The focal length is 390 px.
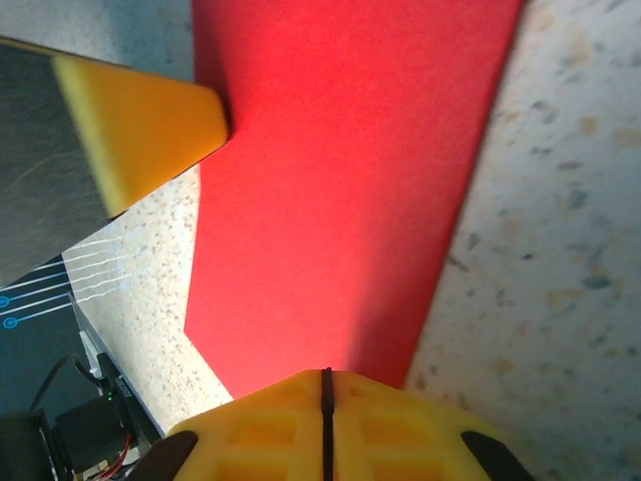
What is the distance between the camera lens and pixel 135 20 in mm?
144

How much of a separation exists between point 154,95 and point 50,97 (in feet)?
0.069

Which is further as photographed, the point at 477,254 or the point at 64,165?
the point at 64,165

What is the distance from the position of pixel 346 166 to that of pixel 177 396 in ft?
0.762

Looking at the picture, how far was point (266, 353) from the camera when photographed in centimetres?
12.4

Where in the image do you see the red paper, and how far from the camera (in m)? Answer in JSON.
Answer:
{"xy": [341, 170], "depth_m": 0.084}

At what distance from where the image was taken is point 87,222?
0.092 metres

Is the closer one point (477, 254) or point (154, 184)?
point (477, 254)

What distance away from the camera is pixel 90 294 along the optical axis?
0.444m

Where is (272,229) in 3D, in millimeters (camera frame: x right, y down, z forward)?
(-14, -4, 111)

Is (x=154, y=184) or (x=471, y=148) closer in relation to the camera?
(x=471, y=148)

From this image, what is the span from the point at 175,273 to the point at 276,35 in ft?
0.437

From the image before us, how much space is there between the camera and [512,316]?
0.064m

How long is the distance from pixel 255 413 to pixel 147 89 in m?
0.075

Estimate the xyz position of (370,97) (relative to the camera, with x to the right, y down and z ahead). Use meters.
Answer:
(0.009, -0.027, 0.073)

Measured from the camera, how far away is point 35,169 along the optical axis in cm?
8.5

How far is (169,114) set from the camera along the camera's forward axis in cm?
9.6

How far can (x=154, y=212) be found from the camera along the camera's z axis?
0.188 metres
